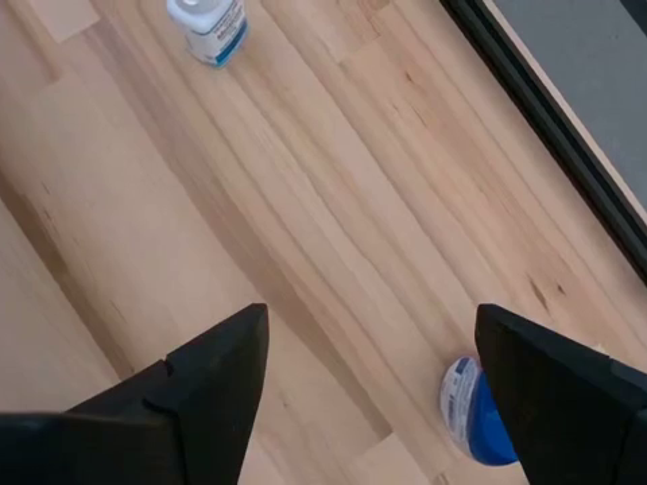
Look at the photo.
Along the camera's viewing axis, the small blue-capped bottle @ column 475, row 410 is 28 cm out.
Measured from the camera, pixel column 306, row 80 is 38 cm away.
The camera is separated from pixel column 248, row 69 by 38 cm.
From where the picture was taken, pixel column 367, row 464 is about 35 cm away.
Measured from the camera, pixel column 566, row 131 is 37 cm away.
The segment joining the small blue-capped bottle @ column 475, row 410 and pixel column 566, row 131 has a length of 25 cm.
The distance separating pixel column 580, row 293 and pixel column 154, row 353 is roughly 36 cm.
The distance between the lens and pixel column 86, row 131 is 37 cm.
